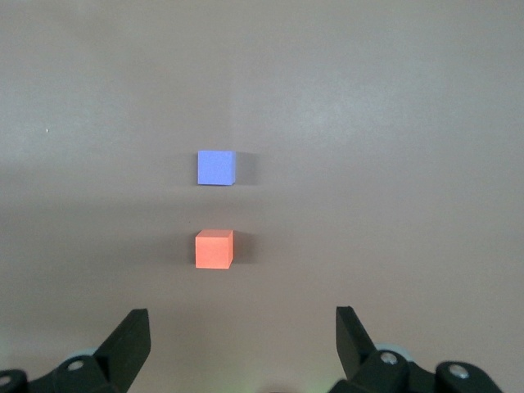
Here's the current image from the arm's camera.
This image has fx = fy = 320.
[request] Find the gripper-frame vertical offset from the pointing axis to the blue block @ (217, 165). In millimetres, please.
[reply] up 70
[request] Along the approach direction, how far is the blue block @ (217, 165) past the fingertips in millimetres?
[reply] 408
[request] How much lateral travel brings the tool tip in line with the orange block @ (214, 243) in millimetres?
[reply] left 77
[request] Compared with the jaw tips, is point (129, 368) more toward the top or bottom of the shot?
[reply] bottom
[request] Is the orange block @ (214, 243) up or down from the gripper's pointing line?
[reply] down
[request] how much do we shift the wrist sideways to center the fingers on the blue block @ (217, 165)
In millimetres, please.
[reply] left 68
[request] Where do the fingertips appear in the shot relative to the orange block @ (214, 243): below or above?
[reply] below
